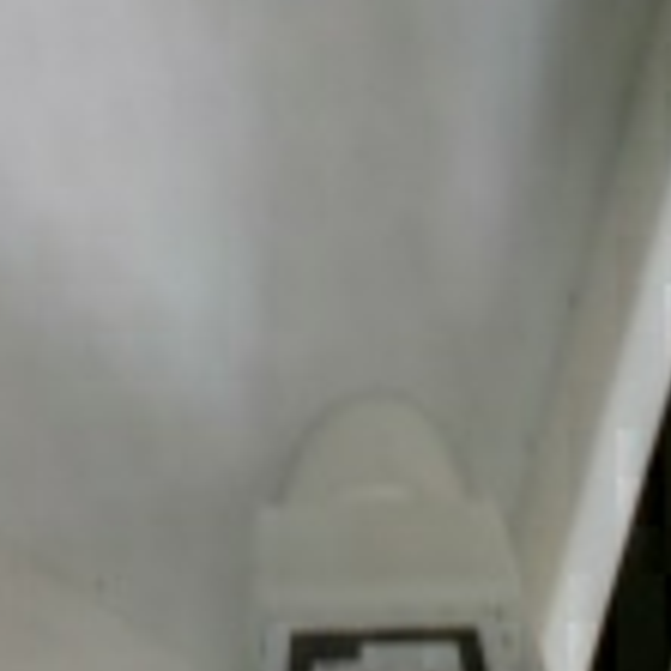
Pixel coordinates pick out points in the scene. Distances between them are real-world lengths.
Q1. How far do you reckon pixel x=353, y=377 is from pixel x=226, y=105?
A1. 1.2 in

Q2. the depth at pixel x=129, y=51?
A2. 5.8 in

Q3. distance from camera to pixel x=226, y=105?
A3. 5.8 in

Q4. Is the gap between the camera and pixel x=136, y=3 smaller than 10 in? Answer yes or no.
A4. yes

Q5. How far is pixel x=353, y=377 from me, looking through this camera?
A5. 6.0 in

